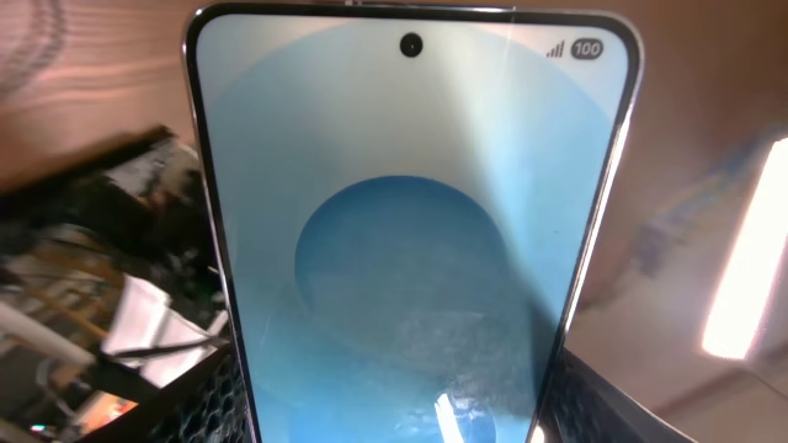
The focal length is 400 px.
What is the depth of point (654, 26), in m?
0.646
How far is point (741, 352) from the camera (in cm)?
135.6
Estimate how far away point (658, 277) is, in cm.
198.4
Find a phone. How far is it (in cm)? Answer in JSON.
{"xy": [411, 127], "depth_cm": 6.7}
